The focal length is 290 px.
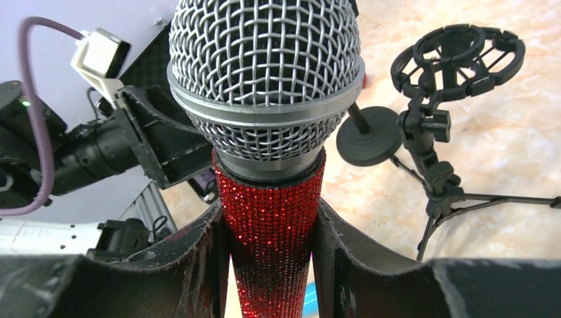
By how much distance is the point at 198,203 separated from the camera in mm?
634

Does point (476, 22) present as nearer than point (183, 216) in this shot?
Yes

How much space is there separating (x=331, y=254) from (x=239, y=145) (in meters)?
0.041

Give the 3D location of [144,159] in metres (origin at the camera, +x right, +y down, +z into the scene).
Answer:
(-0.126, -0.001, 0.264)

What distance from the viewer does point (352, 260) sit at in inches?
2.63

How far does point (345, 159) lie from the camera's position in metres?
0.464

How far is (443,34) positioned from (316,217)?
23.5 cm

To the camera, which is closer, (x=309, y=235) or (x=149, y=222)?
(x=309, y=235)

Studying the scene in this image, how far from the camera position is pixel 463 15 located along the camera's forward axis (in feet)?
1.614

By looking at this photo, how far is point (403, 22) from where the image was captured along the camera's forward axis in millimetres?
571

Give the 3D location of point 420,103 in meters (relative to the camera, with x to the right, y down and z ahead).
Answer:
(0.111, -0.046, 0.227)

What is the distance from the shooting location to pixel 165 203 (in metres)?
0.709

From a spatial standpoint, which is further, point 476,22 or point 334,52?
point 476,22

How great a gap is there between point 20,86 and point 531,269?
34.6 centimetres

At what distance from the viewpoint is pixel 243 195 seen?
90 millimetres

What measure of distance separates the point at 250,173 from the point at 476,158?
374 mm

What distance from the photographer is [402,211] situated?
1.232 ft
